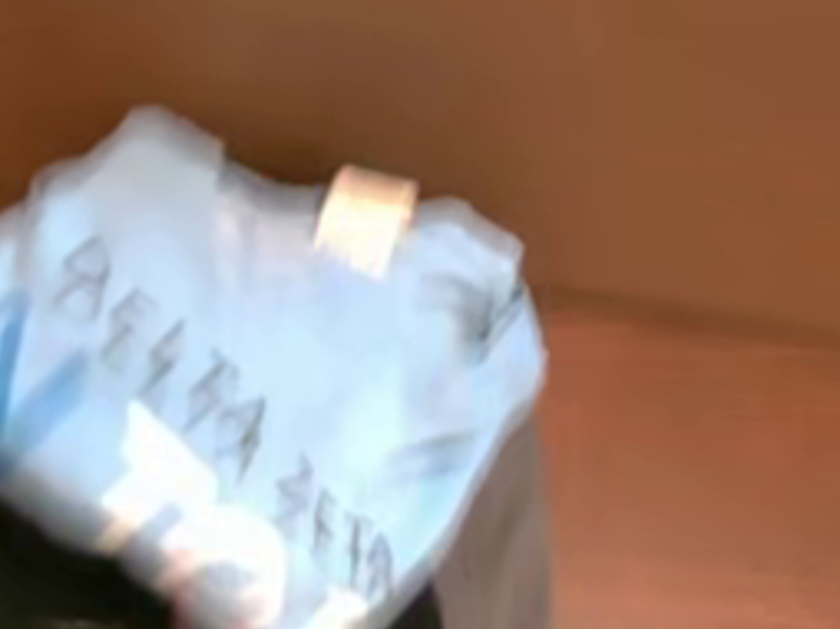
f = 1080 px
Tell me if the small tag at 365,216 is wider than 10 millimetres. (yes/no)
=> yes
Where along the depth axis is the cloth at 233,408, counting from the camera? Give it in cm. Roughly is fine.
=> 34 centimetres
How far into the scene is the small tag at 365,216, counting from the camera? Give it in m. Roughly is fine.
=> 0.39 metres
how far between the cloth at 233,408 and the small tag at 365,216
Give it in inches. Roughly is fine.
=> 3 inches
